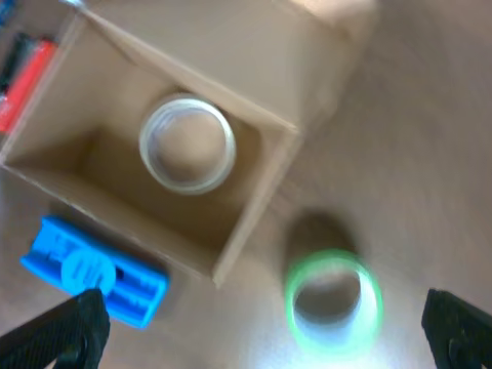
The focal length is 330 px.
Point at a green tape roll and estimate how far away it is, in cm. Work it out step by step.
Pixel: (345, 337)
Endpoints: (286, 303), (382, 303)
Span in pixels = 382 - 286 = 96 px
True span ≈ 8.9 cm
Depth = focal length * true span / span in pixels = 330 * 8.9 / 96 = 30.6 cm
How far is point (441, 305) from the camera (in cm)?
8.6
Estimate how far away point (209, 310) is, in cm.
35.4
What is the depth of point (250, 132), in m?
0.350
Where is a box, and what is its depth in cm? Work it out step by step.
Pixel: (247, 52)
Endpoints: (69, 24), (290, 159)
Span in pixels = sqrt((290 - 69)^2 + (159 - 24)^2) = 259 px
True span ≈ 19.8 cm
Depth = focal length * true span / span in pixels = 330 * 19.8 / 259 = 25.2 cm
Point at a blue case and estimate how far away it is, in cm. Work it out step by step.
Pixel: (70, 259)
Endpoints: (35, 240), (157, 306)
Span in pixels = sqrt((157 - 35)^2 + (306 - 240)^2) = 139 px
True span ≈ 14.2 cm
Depth = focal length * true span / span in pixels = 330 * 14.2 / 139 = 33.7 cm
